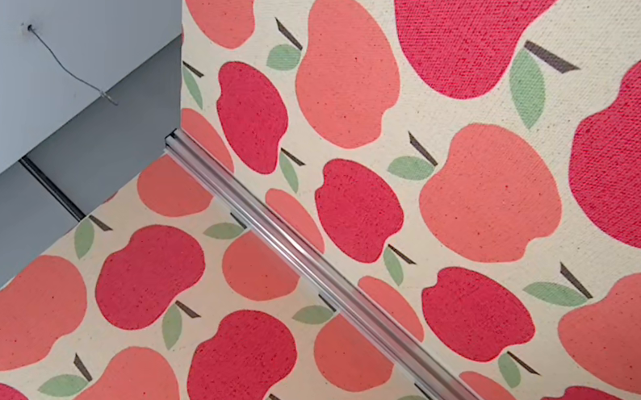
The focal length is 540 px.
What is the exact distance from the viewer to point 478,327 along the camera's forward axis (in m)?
0.738

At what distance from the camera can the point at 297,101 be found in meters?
0.726

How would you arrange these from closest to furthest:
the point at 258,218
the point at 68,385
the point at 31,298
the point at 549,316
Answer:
the point at 549,316 → the point at 68,385 → the point at 31,298 → the point at 258,218

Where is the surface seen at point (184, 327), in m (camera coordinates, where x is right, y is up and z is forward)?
(-0.219, -0.190, 0.827)

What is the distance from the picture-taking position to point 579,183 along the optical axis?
51.9cm

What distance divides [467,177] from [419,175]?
0.064 metres

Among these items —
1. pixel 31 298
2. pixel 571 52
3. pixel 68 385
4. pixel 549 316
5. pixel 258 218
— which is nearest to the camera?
pixel 571 52

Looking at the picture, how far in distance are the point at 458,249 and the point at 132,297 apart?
49.9 cm

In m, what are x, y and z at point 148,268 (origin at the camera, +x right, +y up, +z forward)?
(-0.287, -0.107, 0.861)

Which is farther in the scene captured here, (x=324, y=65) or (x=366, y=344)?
(x=366, y=344)

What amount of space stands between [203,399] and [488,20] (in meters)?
0.596

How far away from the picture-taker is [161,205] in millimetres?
923

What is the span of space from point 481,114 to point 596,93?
105 millimetres

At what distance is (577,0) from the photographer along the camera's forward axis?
442 millimetres

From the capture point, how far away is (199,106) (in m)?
0.895

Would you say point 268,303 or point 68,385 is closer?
point 68,385

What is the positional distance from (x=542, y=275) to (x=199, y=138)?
1.951 feet

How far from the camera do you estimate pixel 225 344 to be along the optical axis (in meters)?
0.827

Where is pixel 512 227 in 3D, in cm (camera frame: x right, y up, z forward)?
(19.9, -3.2, 60.0)

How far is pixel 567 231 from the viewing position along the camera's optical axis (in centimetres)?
55.9

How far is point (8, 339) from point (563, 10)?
78.8 cm

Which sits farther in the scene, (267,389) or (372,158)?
(267,389)

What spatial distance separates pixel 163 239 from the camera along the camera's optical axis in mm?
891
